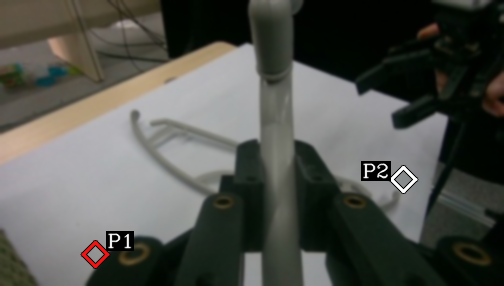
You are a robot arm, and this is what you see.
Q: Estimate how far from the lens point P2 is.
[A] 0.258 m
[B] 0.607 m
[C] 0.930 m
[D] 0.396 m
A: D
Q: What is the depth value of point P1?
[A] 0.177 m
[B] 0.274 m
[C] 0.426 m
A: B
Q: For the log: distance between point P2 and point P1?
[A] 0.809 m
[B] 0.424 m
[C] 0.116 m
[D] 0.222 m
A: B
